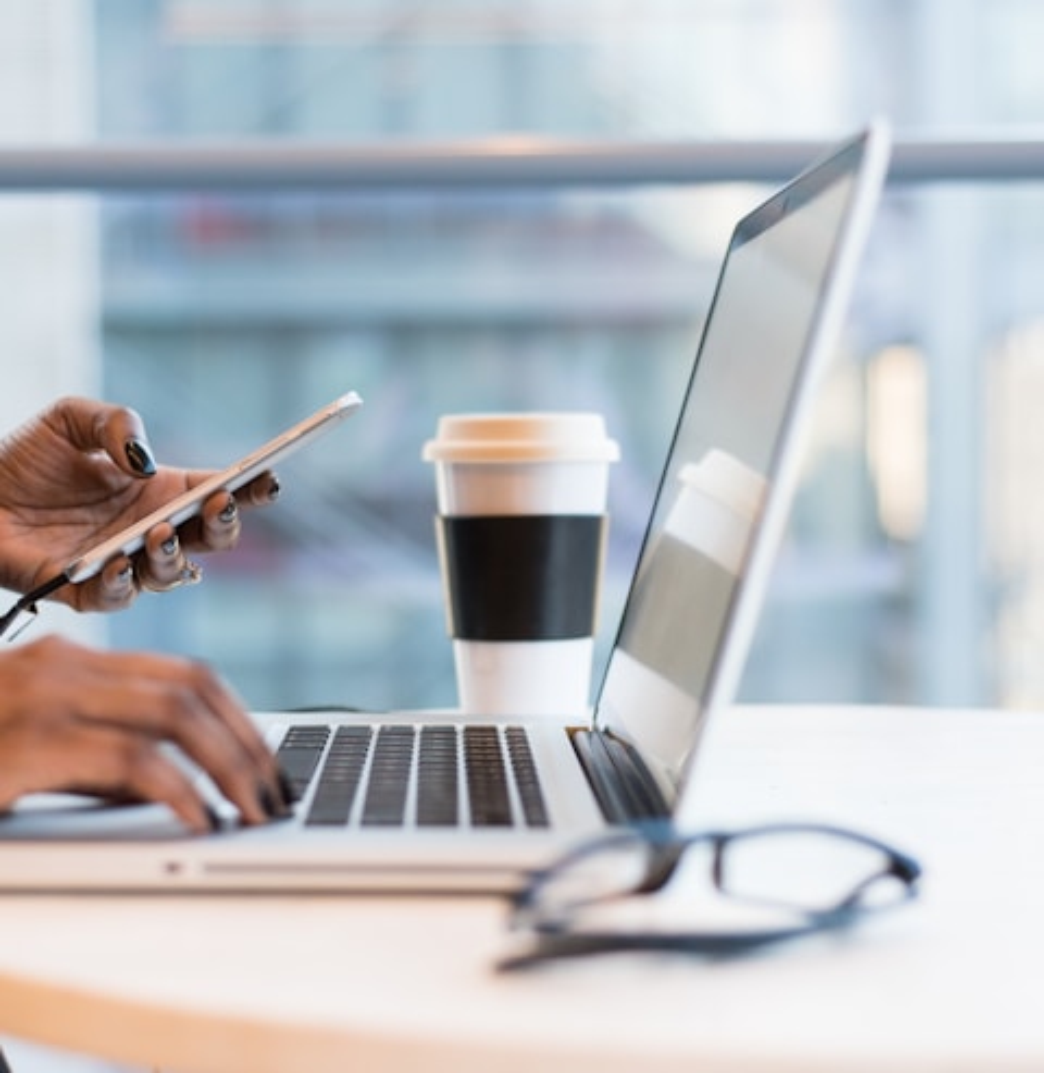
The disposable coffee cup — depth? Round it.
Answer: 1.2 m
From this vantage point, how far off is the eyeglasses? Round it.
Answer: 0.8 m
Give me the depth of the smartphone. Round it.
Answer: 1.1 m
The laptop keyboard — depth? Round it.
Answer: 0.9 m
In this picture, how far from the camera is the white cup lid at column 520, row 438? Round it.
Answer: 1.2 m
